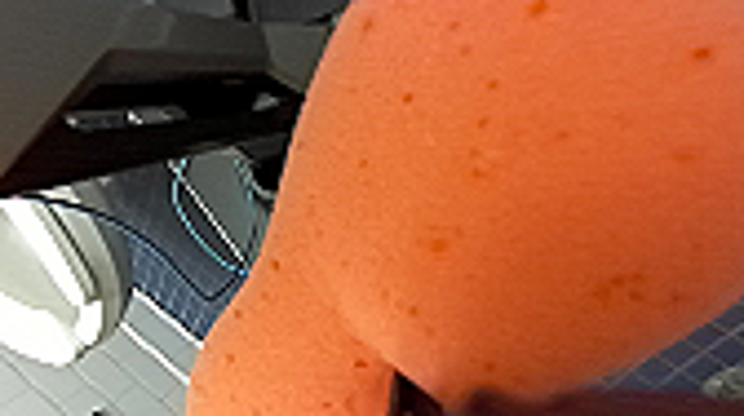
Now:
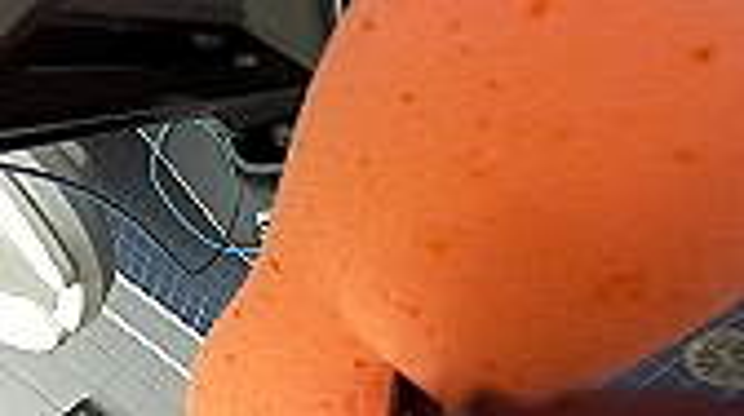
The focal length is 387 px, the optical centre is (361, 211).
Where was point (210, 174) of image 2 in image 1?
[227, 197]
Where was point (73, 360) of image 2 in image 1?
[88, 374]
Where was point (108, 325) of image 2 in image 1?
[123, 339]
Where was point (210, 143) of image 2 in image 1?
[228, 169]
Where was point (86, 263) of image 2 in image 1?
[107, 281]
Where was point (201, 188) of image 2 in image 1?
[218, 211]
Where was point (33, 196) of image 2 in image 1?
[61, 217]
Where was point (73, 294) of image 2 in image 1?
[92, 310]
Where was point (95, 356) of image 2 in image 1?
[109, 369]
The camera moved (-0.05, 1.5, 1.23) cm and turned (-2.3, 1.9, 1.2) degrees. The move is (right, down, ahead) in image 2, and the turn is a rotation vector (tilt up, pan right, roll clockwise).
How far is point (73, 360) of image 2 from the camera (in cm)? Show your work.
Match in image 1: (88, 374)
Lens distortion: small
Corrected for the turn = (88, 374) rotated by (2.3, -1.9, -1.2) degrees = (76, 365)
Parallax in y = 365 - 360 = 5 px, too small to triangulate
Depth ≈ 97.0 cm
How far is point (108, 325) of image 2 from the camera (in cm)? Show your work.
Match in image 1: (123, 339)
Lens distortion: small
Corrected for the turn = (123, 339) rotated by (2.3, -1.9, -1.2) degrees = (111, 330)
Parallax in y = 330 - 325 = 5 px, too small to triangulate
Depth ≈ 103.2 cm
